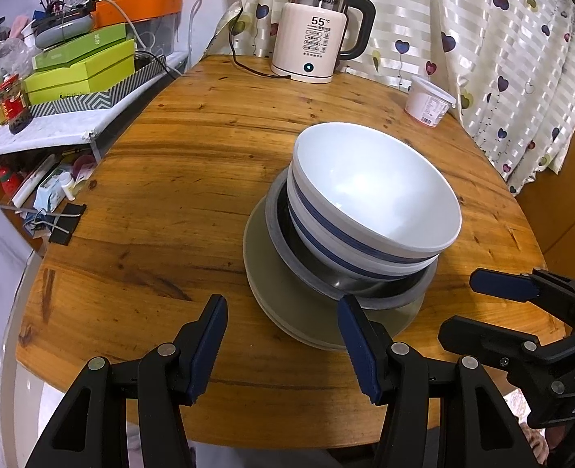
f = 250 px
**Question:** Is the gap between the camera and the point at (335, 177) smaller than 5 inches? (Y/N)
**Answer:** N.

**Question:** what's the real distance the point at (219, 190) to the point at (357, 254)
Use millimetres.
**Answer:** Approximately 170 millimetres.

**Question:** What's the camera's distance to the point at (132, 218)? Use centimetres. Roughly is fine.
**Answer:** About 20 centimetres.

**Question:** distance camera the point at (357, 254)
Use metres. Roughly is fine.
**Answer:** Close to 0.11 metres.

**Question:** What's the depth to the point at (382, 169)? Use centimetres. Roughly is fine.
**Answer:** 18 centimetres, roughly.

